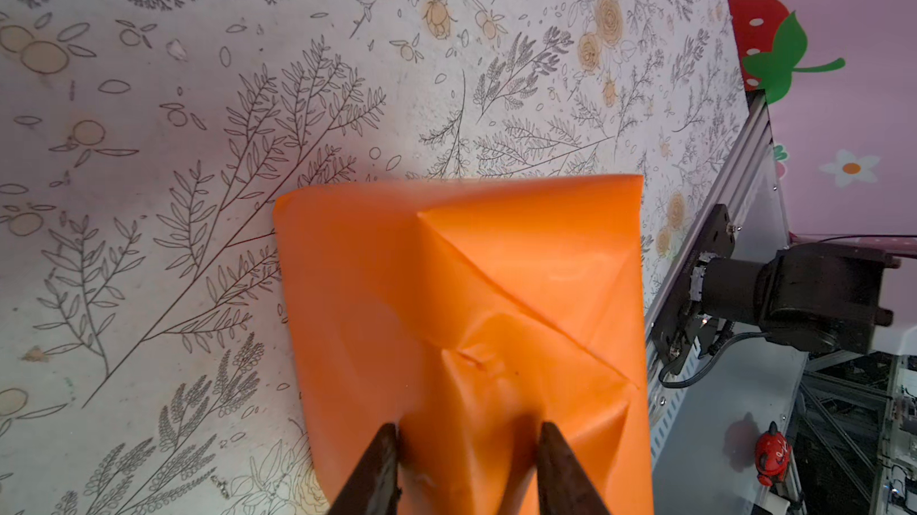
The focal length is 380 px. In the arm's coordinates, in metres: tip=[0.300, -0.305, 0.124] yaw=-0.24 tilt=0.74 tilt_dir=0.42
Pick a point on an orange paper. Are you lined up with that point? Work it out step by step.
Orange paper: pixel (465, 304)
Going straight down, the gripper lands at: (466, 445)
Gap right in the picture ≈ -0.010 m
Gap up in the picture ≈ 0.037 m
Picture right, in the arm's axes = (cos(yaw), sin(yaw)) = (cos(-0.24), sin(-0.24)) = (0.971, -0.238)
Picture up, in the arm's axes = (-sin(yaw), cos(yaw)) = (0.238, 0.971)
Move = gap right × picture right + gap up × picture up = -0.010 × (0.971, -0.238) + 0.037 × (0.238, 0.971) = (-0.001, 0.038) m
Goal = tip + move = (0.300, -0.305) + (-0.001, 0.038) = (0.299, -0.267) m
Distance to move = √((-0.001)² + 0.038²) = 0.038 m
Lined up (within 0.02 m)? 0.038 ≥ 0.02, so no
